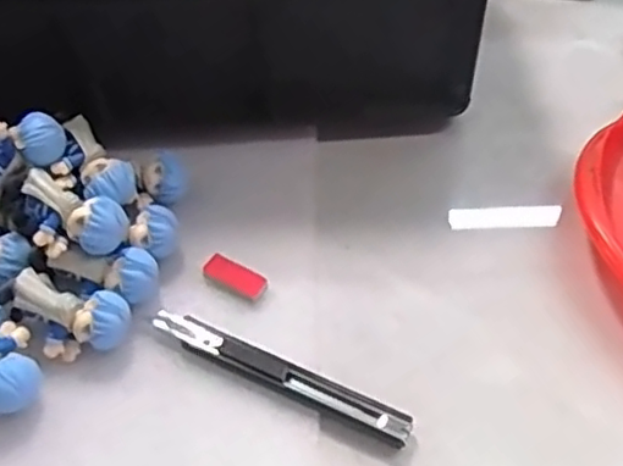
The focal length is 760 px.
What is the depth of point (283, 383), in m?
0.356
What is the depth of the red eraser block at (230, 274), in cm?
40.1
